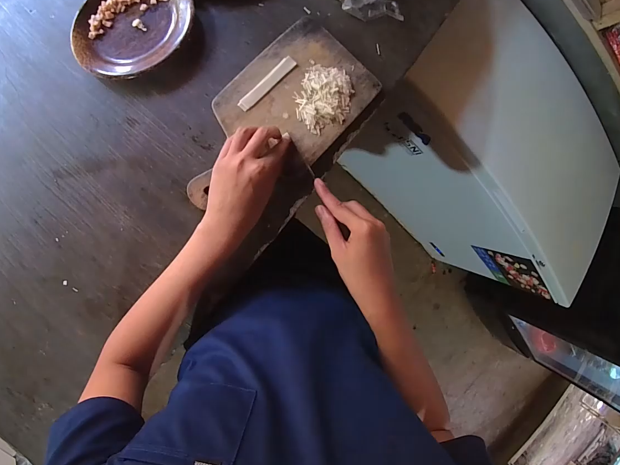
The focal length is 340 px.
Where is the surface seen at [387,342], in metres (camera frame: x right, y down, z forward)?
(0.099, 0.133, 0.395)

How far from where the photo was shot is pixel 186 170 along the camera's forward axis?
44.6 centimetres

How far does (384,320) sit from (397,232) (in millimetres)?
1236

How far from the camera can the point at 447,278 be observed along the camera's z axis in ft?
5.47

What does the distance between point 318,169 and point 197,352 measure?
0.30 m

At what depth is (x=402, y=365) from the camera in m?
0.40

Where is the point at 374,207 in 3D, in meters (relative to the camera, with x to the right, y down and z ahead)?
(0.302, -0.111, 1.559)

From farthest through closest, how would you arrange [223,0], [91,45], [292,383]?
[223,0] > [91,45] > [292,383]

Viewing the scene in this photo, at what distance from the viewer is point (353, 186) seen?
60.91 inches

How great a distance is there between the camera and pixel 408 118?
0.73m

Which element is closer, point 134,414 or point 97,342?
point 134,414

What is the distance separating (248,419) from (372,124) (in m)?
0.81

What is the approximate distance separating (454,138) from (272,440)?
0.65 m

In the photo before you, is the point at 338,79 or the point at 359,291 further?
the point at 338,79

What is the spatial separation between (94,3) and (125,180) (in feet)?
1.00

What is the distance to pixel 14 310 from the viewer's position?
406 mm

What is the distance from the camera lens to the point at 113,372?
0.34 meters

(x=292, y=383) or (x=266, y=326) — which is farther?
(x=266, y=326)

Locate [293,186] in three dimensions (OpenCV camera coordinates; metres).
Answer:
(-0.024, -0.066, 0.485)

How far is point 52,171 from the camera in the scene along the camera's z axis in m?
0.40

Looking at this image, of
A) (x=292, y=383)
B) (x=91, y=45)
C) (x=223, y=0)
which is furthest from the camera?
(x=223, y=0)

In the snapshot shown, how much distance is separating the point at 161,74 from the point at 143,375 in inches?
16.79

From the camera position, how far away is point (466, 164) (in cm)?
71.1
